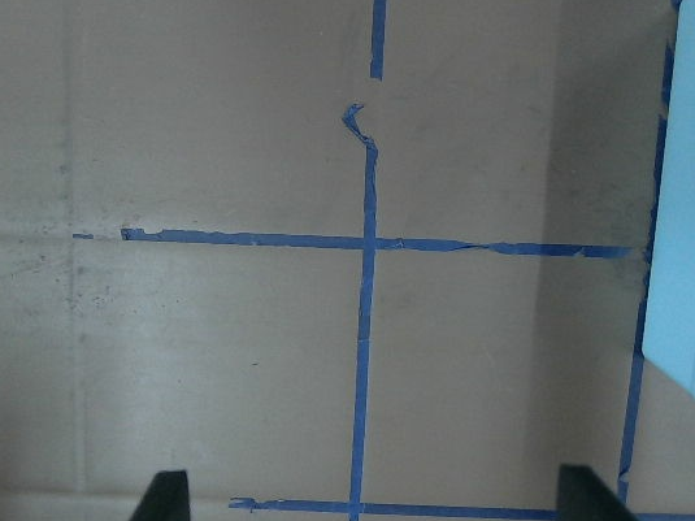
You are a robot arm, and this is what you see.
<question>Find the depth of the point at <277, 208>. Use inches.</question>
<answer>Approximately 19.8 in</answer>
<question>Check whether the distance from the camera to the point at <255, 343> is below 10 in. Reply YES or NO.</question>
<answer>NO</answer>
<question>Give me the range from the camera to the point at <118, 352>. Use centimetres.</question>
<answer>Approximately 51.9 cm</answer>
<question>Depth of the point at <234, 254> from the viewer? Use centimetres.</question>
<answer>Approximately 50.9 cm</answer>
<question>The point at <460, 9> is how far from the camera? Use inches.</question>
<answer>Approximately 19.0 in</answer>
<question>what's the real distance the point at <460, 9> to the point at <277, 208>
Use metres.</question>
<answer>Approximately 0.218 m</answer>
